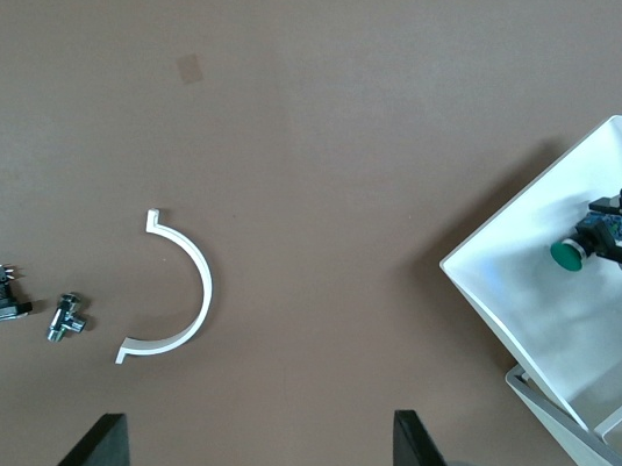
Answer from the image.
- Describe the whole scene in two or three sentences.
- The camera looks down on a plain brownish-grey surface with a curved white piece lying on it and two small metal or dark parts at the left. On the right is a white open container holding a dark device with a green round end. Two dark gripper fingers show at the bottom edge.
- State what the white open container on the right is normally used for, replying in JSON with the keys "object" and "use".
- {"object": "white open container", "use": "holding or storing items"}
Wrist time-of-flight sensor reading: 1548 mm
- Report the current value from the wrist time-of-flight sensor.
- 1548 mm
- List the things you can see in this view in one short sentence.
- I can see a curved white strip, a small shiny metal fitting, a black and metallic part, a white bin with a green-tipped device in it, and two dark gripper fingers.
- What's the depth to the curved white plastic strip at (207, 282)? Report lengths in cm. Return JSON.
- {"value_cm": 54.4}
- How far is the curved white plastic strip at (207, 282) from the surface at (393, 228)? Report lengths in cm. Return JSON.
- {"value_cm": 24.0}
